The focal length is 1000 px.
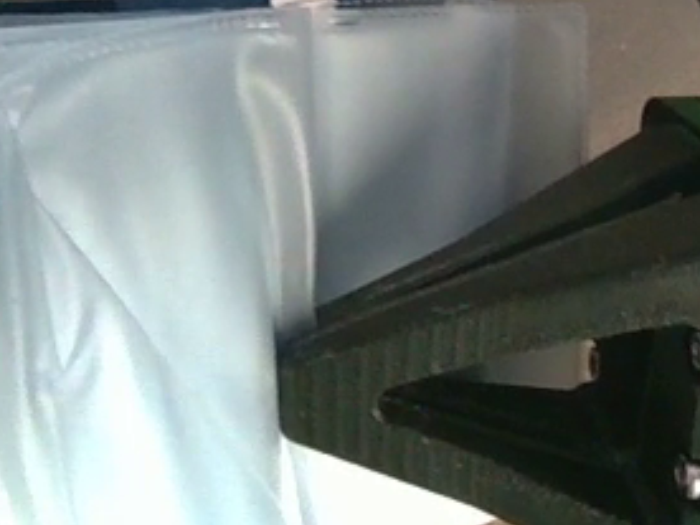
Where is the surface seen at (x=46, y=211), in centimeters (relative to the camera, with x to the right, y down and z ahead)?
(-3.3, -0.6, 11.1)

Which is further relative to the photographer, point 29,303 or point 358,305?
point 358,305

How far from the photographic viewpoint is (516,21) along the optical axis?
0.566ft

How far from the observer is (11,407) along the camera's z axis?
0.370 feet

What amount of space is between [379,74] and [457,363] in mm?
47

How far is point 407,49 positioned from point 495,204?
35 millimetres

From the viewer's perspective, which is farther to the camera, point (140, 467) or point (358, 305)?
point (358, 305)

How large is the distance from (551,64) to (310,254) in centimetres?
6.3

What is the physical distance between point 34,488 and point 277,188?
50mm

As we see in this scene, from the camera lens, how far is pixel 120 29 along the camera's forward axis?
11.6 cm

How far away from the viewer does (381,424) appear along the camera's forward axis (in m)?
0.149

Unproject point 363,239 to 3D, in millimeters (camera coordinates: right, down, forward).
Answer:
(2, -4, 160)

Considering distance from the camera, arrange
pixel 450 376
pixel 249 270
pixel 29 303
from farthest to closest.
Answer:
pixel 450 376 > pixel 249 270 > pixel 29 303

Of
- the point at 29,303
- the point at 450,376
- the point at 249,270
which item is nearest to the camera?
the point at 29,303

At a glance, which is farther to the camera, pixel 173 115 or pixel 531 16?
pixel 531 16

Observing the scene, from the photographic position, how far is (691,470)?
0.480 feet

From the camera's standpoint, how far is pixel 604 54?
261mm

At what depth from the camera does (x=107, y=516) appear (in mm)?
123

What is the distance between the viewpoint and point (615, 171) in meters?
0.163

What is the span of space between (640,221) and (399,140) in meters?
0.041

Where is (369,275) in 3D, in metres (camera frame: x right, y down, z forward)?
(0.003, 0.002, 0.162)

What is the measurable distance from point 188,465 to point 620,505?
67 mm

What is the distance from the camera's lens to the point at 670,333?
0.479 ft
